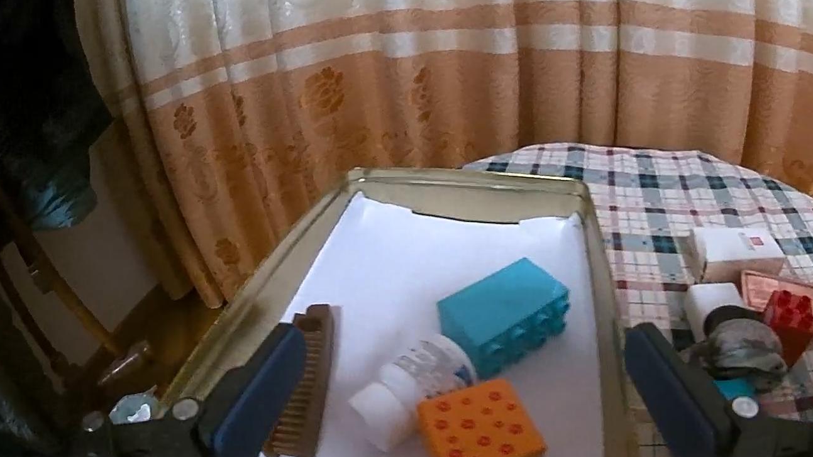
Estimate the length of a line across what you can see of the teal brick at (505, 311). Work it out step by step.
True span: about 4.8 cm
Opposite edges: (484, 278), (531, 352)
Apparent span = sqrt((531 - 484)^2 + (352 - 278)^2) = 88 px
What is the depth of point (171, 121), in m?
0.66
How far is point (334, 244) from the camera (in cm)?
28.1
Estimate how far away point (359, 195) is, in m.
0.32
